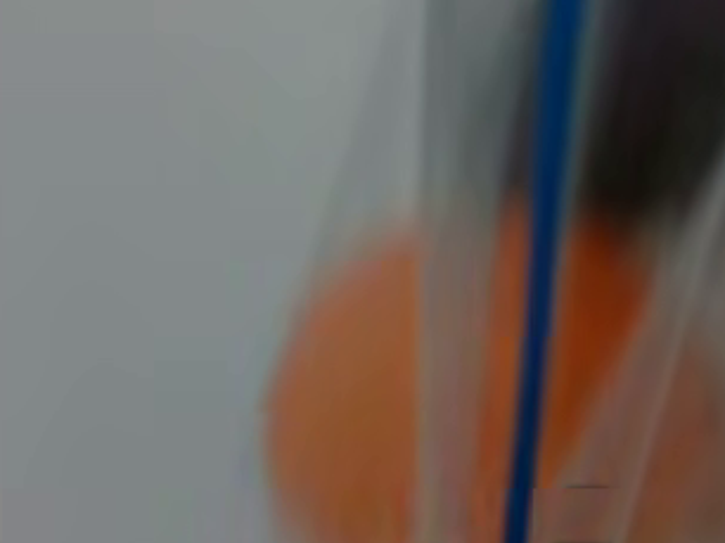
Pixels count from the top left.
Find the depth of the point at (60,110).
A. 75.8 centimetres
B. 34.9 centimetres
B. 34.9 centimetres
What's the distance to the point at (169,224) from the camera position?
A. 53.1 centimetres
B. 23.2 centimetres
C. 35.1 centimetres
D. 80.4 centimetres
C. 35.1 centimetres
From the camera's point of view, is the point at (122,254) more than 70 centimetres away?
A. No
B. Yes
A. No
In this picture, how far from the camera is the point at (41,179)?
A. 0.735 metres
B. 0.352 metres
B. 0.352 metres
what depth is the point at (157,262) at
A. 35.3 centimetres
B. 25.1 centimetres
A. 35.3 centimetres
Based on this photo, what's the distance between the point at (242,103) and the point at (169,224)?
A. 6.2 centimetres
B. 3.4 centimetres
B. 3.4 centimetres
